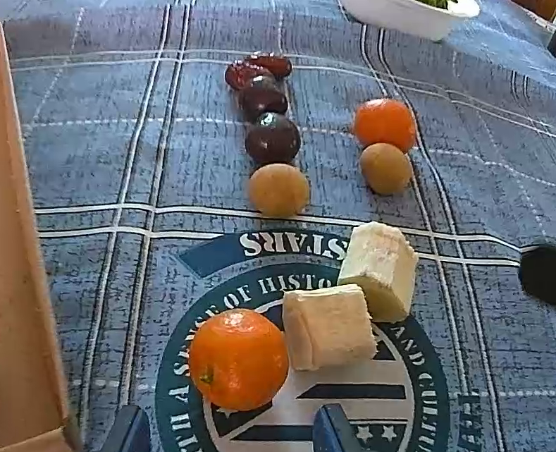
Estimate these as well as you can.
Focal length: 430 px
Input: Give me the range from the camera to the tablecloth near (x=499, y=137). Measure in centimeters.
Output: 29.9 cm.
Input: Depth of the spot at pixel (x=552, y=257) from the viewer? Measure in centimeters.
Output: 10.9 cm.
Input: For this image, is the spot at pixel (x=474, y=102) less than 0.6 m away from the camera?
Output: Yes.
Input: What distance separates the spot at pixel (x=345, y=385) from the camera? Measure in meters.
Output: 0.160 m.
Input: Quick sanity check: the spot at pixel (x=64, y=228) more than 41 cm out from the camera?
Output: No.
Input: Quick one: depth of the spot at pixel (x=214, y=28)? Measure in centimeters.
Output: 31.6 cm.
